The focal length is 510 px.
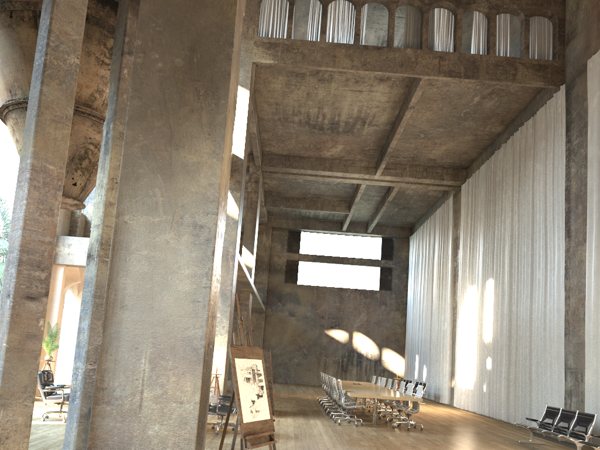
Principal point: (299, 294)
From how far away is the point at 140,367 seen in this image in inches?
208

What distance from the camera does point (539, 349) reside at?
42.6ft

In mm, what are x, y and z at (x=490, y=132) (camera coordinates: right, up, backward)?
(6344, 5405, -17127)

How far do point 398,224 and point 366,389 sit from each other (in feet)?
56.2

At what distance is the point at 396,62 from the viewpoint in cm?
1311

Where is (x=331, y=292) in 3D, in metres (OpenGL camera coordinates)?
(1.82, 0.14, -29.30)

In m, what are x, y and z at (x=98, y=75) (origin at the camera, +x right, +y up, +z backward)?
(-3.00, 3.26, -7.65)

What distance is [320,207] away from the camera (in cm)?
2570

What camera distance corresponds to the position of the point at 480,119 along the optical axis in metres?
16.3

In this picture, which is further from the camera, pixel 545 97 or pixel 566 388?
pixel 545 97

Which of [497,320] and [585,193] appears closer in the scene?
[585,193]

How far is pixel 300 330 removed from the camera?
28993mm

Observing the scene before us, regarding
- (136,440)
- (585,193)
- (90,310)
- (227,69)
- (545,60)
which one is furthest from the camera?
(545,60)

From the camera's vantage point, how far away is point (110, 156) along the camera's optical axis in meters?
6.69

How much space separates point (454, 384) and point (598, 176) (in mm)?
10288

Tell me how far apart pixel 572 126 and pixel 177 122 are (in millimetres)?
10842

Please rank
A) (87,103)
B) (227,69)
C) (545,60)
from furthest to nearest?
(545,60)
(87,103)
(227,69)

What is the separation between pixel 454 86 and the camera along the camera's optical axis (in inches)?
572

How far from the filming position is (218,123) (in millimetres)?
5632

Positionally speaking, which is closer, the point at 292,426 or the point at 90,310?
the point at 90,310

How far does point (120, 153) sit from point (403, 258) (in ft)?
79.8

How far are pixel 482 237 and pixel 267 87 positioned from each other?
28.5 feet

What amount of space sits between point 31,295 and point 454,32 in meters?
12.9
